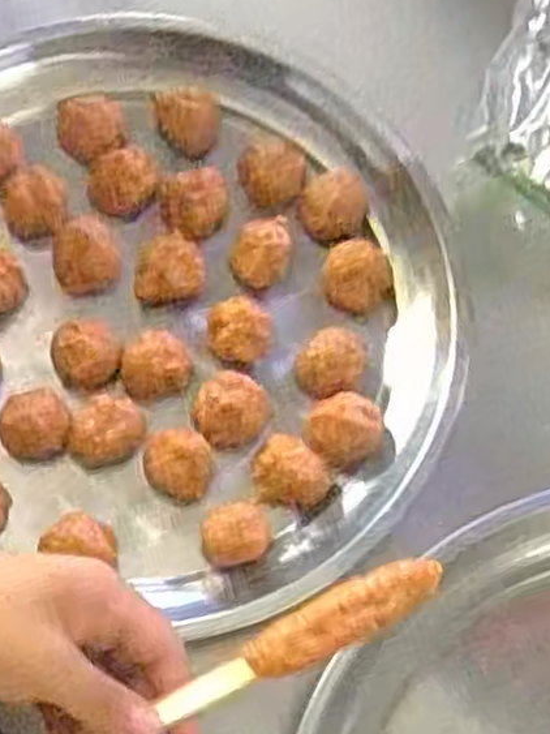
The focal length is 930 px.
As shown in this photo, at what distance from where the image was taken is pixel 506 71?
658 millimetres

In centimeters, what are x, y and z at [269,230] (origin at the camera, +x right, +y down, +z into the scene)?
(-0.6, -8.0, 59.6)

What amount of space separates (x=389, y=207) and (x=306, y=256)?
0.06 meters

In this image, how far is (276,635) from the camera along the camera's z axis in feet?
1.20

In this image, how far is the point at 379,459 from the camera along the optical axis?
1.818ft

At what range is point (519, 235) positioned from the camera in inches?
23.92

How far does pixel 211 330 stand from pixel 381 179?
14.8 cm

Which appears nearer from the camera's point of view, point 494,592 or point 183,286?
point 494,592

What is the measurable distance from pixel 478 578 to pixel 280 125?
12.21 inches

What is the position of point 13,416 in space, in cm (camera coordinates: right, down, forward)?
(-15.3, 2.9, 53.1)

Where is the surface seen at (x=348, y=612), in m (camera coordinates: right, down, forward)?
(0.029, 0.098, 0.367)

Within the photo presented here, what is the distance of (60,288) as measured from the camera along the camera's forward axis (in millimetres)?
607

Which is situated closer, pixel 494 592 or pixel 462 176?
pixel 494 592

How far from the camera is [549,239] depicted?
60.1 cm

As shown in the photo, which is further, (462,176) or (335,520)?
(462,176)

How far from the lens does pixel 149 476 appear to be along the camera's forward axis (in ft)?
1.75

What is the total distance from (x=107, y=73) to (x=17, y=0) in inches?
3.85

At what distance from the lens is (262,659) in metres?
0.36

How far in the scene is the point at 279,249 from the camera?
23.41 inches

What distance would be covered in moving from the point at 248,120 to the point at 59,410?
9.10 inches

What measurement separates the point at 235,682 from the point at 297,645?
3.0 centimetres
